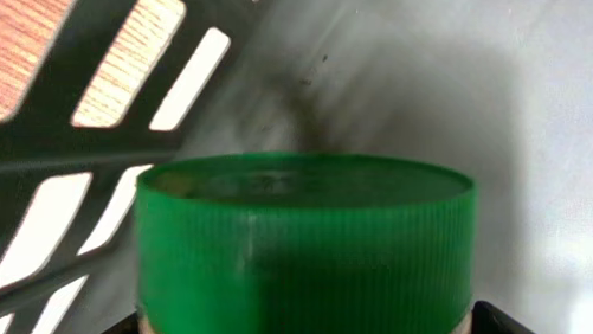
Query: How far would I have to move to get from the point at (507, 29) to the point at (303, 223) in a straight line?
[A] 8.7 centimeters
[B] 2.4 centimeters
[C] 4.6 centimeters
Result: [A]
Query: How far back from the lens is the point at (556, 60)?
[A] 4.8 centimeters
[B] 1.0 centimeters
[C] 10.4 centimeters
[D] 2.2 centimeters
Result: [C]
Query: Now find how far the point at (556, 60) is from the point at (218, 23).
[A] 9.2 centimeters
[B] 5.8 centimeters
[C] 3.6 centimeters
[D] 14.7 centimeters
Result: [A]
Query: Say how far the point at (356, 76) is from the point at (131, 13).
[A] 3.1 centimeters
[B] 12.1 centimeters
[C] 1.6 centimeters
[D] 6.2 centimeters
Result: [D]
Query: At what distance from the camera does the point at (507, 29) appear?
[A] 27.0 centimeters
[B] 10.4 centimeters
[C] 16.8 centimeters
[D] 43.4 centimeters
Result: [B]
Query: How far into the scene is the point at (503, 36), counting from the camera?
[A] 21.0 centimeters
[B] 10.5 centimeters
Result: [B]
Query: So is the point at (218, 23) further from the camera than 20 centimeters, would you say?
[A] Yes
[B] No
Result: [B]
